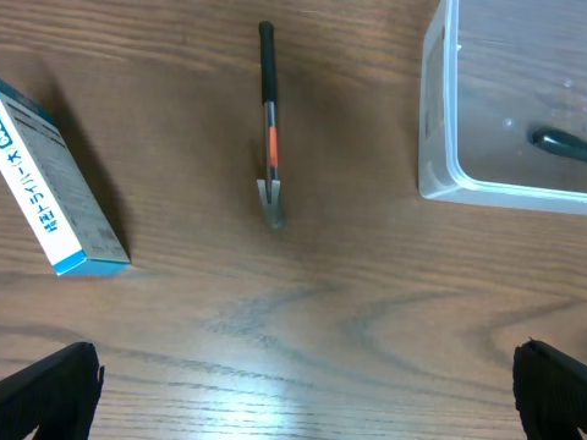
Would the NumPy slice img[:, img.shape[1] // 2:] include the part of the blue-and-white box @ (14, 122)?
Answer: No
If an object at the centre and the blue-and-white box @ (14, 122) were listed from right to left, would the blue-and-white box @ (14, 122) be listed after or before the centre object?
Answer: After
